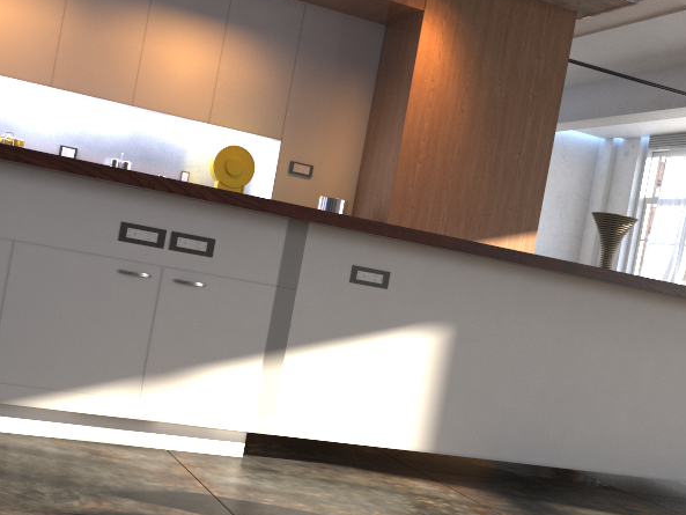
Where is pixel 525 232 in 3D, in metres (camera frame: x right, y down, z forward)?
(1.18, -0.16, 6.66)

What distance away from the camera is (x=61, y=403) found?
3507 mm

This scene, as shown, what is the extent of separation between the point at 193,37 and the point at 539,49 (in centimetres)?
220

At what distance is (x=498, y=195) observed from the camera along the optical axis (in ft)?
21.5

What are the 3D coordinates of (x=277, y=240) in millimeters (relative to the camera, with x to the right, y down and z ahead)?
(-244, -63, 3783)

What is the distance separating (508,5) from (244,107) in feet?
5.85

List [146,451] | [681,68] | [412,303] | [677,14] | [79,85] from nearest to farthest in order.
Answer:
[146,451] → [412,303] → [79,85] → [677,14] → [681,68]

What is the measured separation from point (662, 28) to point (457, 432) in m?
8.12

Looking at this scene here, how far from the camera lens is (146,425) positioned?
368 cm

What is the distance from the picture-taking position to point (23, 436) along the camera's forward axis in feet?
11.4

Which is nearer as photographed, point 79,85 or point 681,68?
point 79,85

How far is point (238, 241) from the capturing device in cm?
372

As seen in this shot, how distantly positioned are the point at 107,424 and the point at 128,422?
0.08 m

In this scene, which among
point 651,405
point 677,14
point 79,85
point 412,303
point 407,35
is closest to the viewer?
point 412,303

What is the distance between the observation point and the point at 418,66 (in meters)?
6.31

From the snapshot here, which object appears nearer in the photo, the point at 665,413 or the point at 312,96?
the point at 665,413

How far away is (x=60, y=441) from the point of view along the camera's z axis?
3.51m

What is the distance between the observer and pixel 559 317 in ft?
14.0

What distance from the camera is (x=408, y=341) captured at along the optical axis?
402cm

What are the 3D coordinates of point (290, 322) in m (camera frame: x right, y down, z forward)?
(-0.20, 0.24, 3.82)

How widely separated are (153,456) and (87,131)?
3.28 metres

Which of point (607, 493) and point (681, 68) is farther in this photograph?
point (681, 68)

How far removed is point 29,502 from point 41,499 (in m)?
0.06
